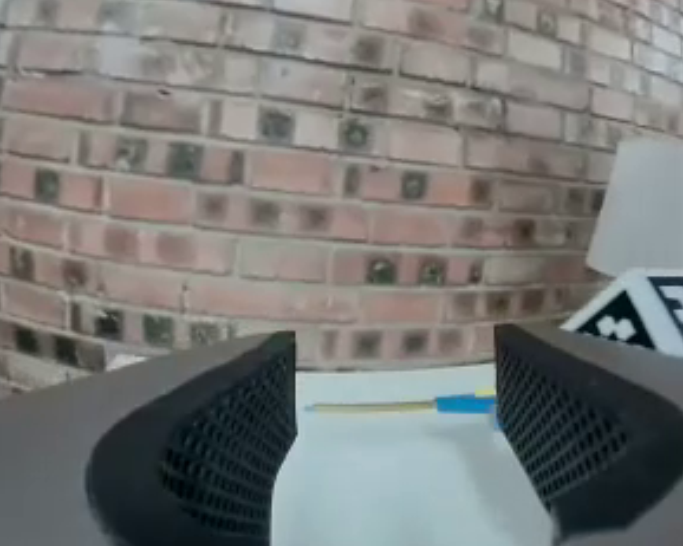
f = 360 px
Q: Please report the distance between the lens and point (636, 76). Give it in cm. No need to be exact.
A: 48 cm
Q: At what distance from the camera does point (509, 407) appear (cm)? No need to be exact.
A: 10 cm
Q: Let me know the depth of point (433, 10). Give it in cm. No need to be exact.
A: 41 cm
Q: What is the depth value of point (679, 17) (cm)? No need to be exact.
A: 45 cm
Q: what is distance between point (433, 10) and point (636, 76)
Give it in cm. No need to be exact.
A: 46 cm
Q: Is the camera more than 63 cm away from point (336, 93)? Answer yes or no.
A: no
